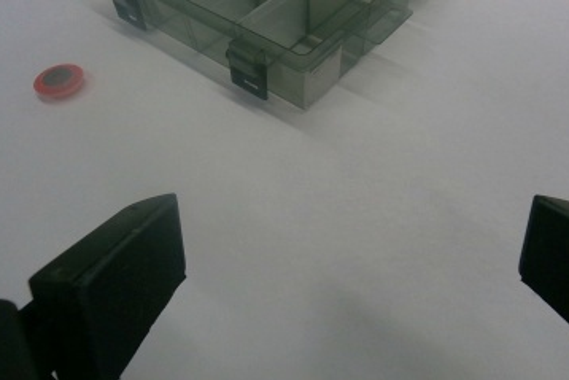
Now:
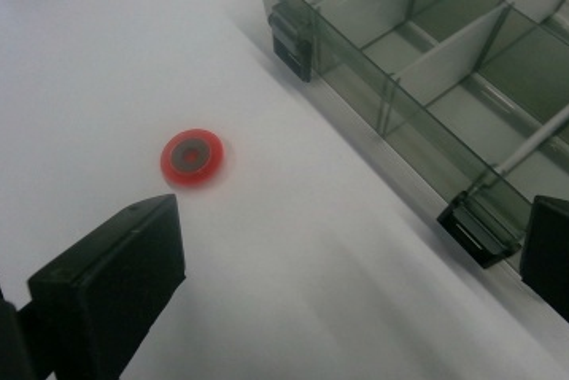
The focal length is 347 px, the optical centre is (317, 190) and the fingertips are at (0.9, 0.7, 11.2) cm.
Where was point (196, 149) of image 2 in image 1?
[62, 73]
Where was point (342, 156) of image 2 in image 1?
[173, 67]
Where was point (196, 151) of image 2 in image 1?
[62, 75]
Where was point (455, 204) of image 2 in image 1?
[225, 54]
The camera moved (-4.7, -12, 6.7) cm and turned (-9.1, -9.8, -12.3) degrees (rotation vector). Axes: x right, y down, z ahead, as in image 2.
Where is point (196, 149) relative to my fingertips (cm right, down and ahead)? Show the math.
Same point in image 1: (62, 73)
Lens distortion: small
Without the rotation = (62, 73) rotated by (9.1, 9.8, 12.3) degrees = (163, -23)
Parallax in y = -23 − 149 = -172 px
Pixels from centre = -23 − 190 = -213 px
Depth = (focal length × move down − pixels from centre × move ahead) ÷ parallax = (347 × (-12) − (-213) × 6.7) ÷ (-172) = (-4164 − (-1427.1)) ÷ (-172) = -2736.9 ÷ (-172) = 15.9 cm
Right of the camera = (x − centre x) × depth ÷ focal length = (196 − 317) × 15.9 ÷ 347 = -5.5 cm
Down from the camera = (y − centre y) × depth ÷ focal length = (149 − 190) × 15.9 ÷ 347 = -1.9 cm
Offset = (right, down, depth) − fingertips = (-5.5, -1.9, 15.9) − (0.9, 0.7, 11.2) = (-6.4, -2.6, 4.7) cm
Is that point where the fingertips would close? no
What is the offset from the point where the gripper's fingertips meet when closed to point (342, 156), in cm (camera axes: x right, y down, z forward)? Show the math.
Same point in image 1: (173, 67)
Lens distortion: small
Without the rotation = (173, 67) rotated by (9.1, 9.8, 12.3) degrees = (266, -14)
Parallax in y = -14 − 156 = -170 px
Pixels from centre = -14 − 190 = -204 px
Depth = (focal length × move down − pixels from centre × move ahead) ÷ parallax = (347 × (-12) − (-204) × 6.7) ÷ (-170) = (-4164 − (-1366.8)) ÷ (-170) = -2797.2 ÷ (-170) = 16.5 cm
Right of the camera = (x − centre x) × depth ÷ focal length = (342 − 317) × 16.5 ÷ 347 = 1.2 cm
Down from the camera = (y − centre y) × depth ÷ focal length = (156 − 190) × 16.5 ÷ 347 = -1.6 cm
Offset = (right, down, depth) − fingertips = (1.2, -1.6, 16.5) − (0.9, 0.7, 11.2) = (0.3, -2.3, 5.3) cm
Is that point where the fingertips would close? no
